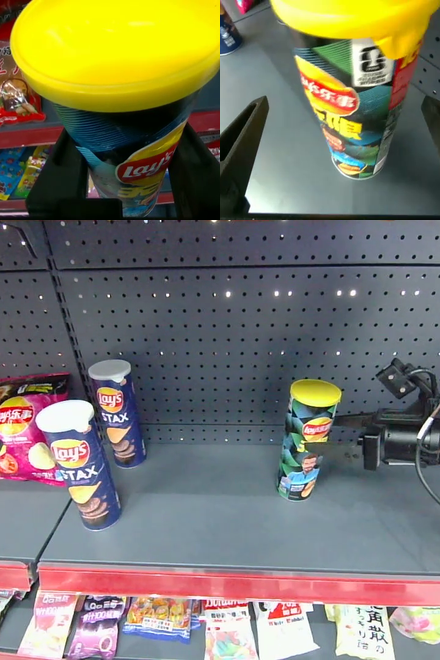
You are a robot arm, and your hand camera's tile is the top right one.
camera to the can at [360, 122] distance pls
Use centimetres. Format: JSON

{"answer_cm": 12}

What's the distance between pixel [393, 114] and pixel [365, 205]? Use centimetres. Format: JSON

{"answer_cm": 14}

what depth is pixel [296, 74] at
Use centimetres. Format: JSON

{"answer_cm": 34}

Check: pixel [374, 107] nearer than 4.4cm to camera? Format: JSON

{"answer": false}

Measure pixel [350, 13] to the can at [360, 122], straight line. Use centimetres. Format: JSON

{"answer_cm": 7}

